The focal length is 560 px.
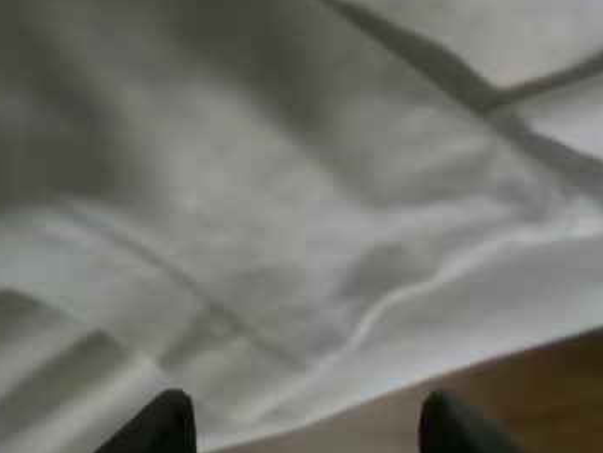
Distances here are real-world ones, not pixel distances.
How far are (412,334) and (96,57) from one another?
119mm

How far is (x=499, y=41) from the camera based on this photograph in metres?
0.136

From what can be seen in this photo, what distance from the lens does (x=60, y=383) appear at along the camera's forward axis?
156mm

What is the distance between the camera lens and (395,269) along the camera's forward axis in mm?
161

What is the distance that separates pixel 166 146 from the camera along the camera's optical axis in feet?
0.431

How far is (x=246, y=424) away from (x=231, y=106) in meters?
0.103

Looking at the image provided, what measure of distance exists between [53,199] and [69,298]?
0.092 feet

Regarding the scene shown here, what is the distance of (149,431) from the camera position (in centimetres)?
7.6

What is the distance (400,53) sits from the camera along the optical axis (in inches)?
5.21

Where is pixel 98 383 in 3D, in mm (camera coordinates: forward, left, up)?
(159, 58, -45)

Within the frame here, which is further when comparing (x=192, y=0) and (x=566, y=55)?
(x=566, y=55)

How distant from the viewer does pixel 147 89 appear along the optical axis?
0.124 m

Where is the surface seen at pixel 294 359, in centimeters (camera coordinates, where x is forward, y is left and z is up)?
(16.9, 0.2, -4.0)

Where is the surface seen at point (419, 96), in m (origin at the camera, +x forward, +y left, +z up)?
(0.138, -0.030, 0.033)

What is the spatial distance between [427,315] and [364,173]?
0.178 feet

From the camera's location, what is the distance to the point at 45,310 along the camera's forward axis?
0.474 feet

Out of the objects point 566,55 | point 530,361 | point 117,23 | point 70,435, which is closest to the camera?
point 117,23

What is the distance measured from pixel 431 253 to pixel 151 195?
8.0 centimetres

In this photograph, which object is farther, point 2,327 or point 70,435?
point 70,435

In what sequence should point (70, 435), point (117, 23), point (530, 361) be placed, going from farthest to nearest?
1. point (530, 361)
2. point (70, 435)
3. point (117, 23)

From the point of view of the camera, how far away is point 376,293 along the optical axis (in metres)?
0.164

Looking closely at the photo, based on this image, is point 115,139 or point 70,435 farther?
point 70,435

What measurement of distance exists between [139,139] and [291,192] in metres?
0.039
